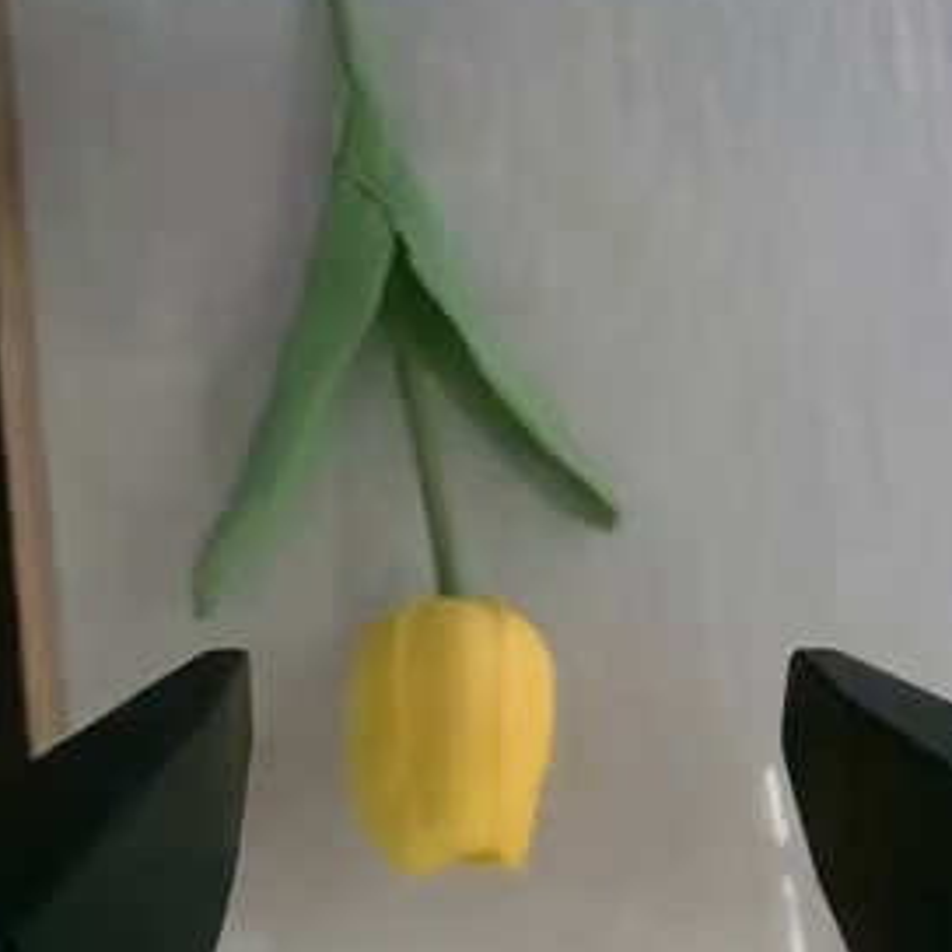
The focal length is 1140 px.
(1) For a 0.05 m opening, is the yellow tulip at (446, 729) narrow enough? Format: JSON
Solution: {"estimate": true}
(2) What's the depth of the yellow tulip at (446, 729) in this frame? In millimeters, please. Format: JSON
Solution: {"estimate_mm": 178}
